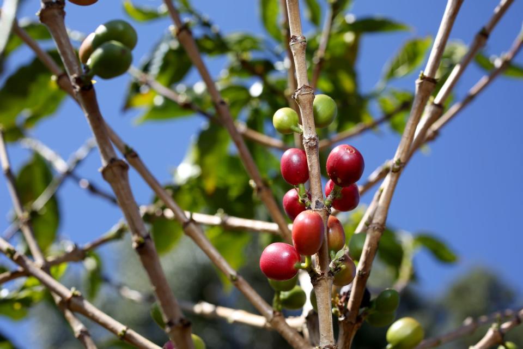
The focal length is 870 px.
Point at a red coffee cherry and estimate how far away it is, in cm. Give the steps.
Pixel: (308, 233)
Edges: (306, 255), (309, 210)
Size in pixels = sqrt((309 - 306)^2 + (255 - 210)^2) = 45 px
Physical size ≈ 1.5 cm
Depth = focal length * physical size / size in pixels = 870 * 1.5 / 45 = 29.0 cm
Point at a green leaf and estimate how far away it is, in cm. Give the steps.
Pixel: (31, 191)
Edges: (32, 155), (47, 248)
Size in pixels = sqrt((47 - 32)^2 + (248 - 155)^2) = 94 px
Physical size ≈ 7.4 cm
Depth = focal length * physical size / size in pixels = 870 * 7.4 / 94 = 68.5 cm
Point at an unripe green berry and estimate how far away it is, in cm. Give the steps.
Pixel: (324, 110)
Edges: (323, 126), (324, 94)
Size in pixels = sqrt((324 - 323)^2 + (126 - 94)^2) = 32 px
Physical size ≈ 1.2 cm
Depth = focal length * physical size / size in pixels = 870 * 1.2 / 32 = 32.6 cm
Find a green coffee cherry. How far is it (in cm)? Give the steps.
Pixel: (110, 60)
Edges: (89, 67), (130, 52)
Size in pixels = sqrt((130 - 89)^2 + (67 - 52)^2) = 44 px
Physical size ≈ 1.7 cm
Depth = focal length * physical size / size in pixels = 870 * 1.7 / 44 = 33.6 cm
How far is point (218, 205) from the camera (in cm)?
64.0
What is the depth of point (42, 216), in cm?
63.2
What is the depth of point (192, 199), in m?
0.652
